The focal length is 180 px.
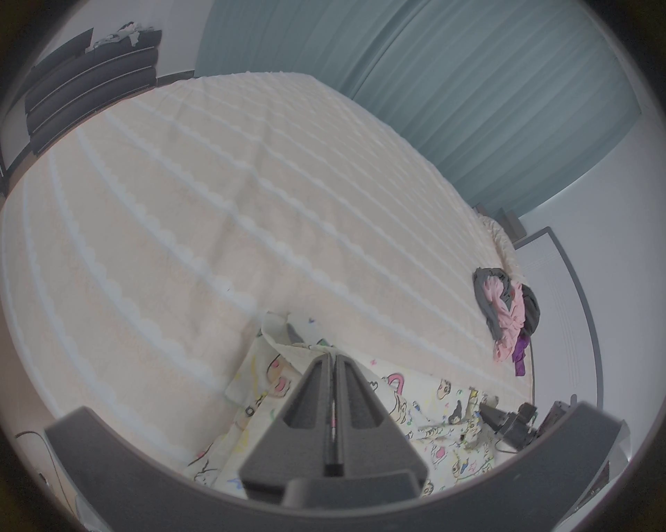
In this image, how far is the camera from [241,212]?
0.677 ft

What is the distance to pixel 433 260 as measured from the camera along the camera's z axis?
0.388 meters

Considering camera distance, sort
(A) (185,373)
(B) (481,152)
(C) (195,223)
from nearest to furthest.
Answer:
1. (A) (185,373)
2. (C) (195,223)
3. (B) (481,152)

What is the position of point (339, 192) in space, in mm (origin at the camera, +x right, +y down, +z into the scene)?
(15, -138, 321)

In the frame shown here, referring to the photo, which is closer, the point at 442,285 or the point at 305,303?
the point at 305,303

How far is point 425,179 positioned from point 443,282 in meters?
0.524

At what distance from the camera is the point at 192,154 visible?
0.202 m

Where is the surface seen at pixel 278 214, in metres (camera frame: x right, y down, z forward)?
(-0.071, -0.069, 0.232)

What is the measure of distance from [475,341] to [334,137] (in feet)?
2.124

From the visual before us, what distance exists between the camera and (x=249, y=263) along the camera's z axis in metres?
0.187

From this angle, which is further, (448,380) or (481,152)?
(481,152)

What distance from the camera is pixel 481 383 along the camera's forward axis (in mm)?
300

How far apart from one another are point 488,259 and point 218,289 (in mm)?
1013

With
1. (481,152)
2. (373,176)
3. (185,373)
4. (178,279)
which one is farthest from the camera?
(481,152)

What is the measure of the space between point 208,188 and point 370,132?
67.3 cm

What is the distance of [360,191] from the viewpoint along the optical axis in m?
0.357

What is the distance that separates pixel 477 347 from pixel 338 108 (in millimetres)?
937

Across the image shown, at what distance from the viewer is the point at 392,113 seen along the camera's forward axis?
0.966 metres

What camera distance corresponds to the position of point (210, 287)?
0.514 feet

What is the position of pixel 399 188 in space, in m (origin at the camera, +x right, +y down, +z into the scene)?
(0.192, -0.218, 0.467)

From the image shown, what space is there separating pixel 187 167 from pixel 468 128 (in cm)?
153.9

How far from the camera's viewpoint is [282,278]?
0.653 feet

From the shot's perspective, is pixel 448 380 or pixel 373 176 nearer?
pixel 448 380
